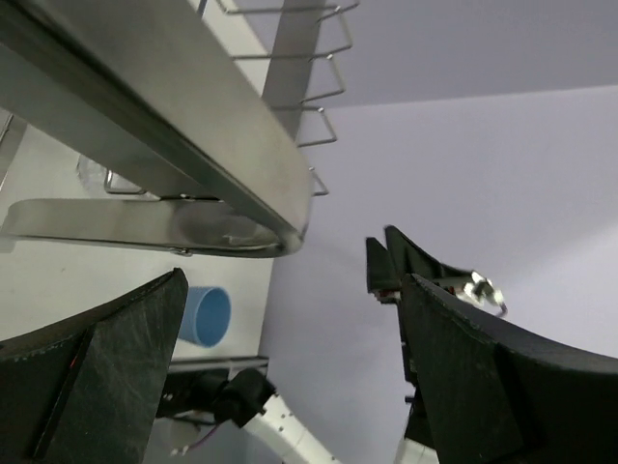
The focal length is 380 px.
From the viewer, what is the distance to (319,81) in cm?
98.4

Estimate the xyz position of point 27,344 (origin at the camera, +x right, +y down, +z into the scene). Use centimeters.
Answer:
(-5.8, 2.3, 7.8)

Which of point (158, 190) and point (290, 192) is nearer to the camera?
point (290, 192)

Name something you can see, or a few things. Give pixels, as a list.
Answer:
- dish rack (175,112)

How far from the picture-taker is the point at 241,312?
0.85 meters

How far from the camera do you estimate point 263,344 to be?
98.1 centimetres

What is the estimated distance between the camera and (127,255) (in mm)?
553

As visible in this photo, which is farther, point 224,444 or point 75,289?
point 224,444

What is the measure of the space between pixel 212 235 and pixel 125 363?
0.05 meters

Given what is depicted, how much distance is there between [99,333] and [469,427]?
0.09m

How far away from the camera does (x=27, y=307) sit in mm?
426

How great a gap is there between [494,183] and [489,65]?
10.44 inches

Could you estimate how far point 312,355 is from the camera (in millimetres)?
928

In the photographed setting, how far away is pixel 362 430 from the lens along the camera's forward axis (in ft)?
2.76

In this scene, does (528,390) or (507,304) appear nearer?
(528,390)

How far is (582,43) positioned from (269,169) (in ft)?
3.10

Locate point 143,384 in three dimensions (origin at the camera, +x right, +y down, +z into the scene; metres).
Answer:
(-0.049, 0.045, 0.112)

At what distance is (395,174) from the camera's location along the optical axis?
3.214 feet
